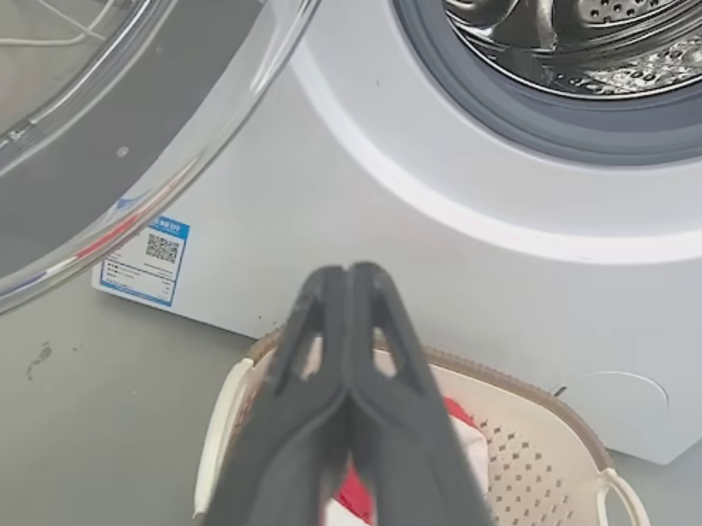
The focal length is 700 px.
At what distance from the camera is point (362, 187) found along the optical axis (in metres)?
0.531

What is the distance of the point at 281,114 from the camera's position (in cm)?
49.8

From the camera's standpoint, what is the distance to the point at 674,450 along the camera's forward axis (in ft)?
2.284

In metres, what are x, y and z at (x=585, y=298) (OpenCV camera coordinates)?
(0.195, 0.030, 0.571)

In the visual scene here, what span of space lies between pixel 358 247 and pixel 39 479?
12.04 inches

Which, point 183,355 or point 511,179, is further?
point 183,355

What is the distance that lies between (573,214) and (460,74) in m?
0.148

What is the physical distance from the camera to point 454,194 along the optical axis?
542mm

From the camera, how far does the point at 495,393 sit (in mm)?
565

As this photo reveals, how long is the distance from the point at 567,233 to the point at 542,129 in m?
0.094

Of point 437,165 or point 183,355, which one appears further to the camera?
point 183,355

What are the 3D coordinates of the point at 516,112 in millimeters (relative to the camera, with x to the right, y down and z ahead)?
(120, -109, 495)

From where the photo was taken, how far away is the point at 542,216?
0.541m

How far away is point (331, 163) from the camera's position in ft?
1.709

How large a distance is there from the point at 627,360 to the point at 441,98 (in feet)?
0.992

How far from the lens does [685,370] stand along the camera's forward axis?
2.015 feet

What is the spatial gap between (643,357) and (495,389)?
0.499 feet

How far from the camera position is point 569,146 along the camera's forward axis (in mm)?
503

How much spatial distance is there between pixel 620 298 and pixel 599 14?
40.1 cm

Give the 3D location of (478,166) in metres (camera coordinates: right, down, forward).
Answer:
(0.097, -0.074, 0.524)
